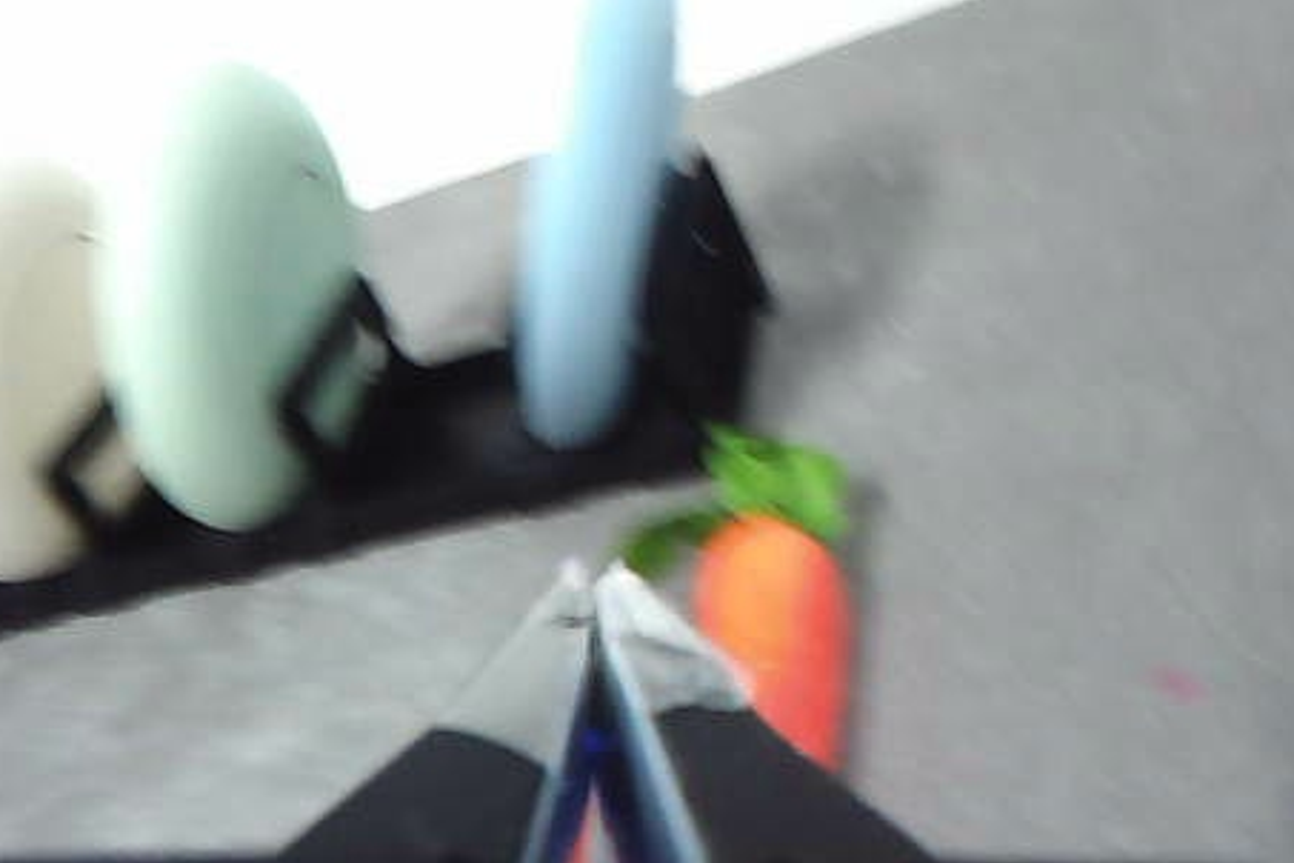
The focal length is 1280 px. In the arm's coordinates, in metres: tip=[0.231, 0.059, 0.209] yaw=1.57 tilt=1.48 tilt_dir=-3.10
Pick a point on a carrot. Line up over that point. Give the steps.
Carrot: at (775, 624)
Where the gripper would land: below the image
Offset right in the image ≈ -0.007 m
Offset up in the image ≈ 0.178 m
Image right, in the arm's axes = (cos(yaw), sin(yaw)) = (cos(1.57), sin(1.57)) = (0.001, 1.000)
Image up, in the arm's axes = (-sin(yaw), cos(yaw)) = (-1.000, 0.001)
Move = offset right × image right + offset up × image up = -0.007 × (0.001, 1.000) + 0.178 × (-1.000, 0.001) = (-0.178, -0.007) m
New position = tip + move = (0.231, 0.059) + (-0.178, -0.007) = (0.053, 0.052) m
Distance to move = √((-0.178)² + (-0.007)²) = 0.178 m
Lined up before moving (within 0.02 m)? 0.178 ≥ 0.02, so no
